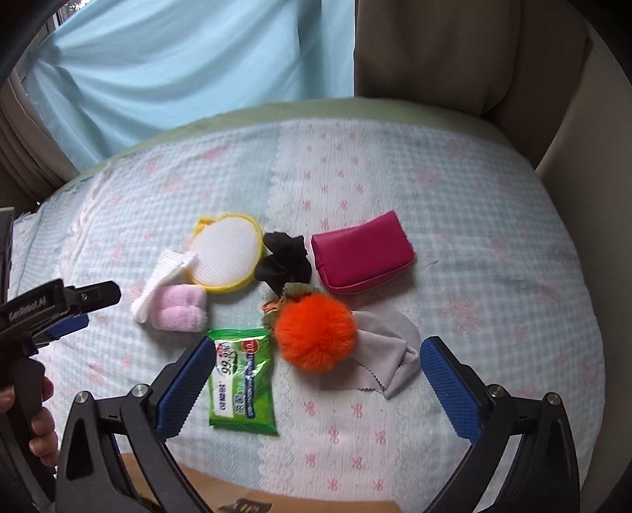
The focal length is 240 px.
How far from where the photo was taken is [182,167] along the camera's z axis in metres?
0.368

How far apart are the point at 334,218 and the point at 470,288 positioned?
0.612ft

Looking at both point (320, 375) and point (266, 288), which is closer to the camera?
point (320, 375)

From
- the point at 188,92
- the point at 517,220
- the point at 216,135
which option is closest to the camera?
the point at 517,220

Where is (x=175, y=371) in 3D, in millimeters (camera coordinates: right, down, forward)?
(-56, 41, 79)

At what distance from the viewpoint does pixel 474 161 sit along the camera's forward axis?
0.323 m

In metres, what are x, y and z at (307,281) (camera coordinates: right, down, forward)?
(-0.009, 0.014, 0.261)

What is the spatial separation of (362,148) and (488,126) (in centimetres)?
36.2

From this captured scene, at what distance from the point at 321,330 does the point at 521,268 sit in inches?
11.17

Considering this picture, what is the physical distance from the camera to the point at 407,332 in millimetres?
232

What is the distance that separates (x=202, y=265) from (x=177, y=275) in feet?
0.106

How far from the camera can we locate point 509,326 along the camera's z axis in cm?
21.6

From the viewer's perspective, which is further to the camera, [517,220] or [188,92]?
[188,92]

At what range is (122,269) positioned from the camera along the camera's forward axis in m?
0.296

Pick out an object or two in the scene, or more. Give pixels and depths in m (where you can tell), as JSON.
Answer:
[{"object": "grey cloth", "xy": [388, 353], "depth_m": 0.215}, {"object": "blue curtain", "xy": [177, 59]}, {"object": "black scrunchie", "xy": [282, 261], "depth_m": 0.248}, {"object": "orange pompom", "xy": [314, 334], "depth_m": 0.192}, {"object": "magenta pouch", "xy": [361, 253], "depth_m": 0.233}]

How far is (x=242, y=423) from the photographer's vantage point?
0.643ft

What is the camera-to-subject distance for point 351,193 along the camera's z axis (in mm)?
309

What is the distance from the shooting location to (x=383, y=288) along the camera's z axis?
255 mm
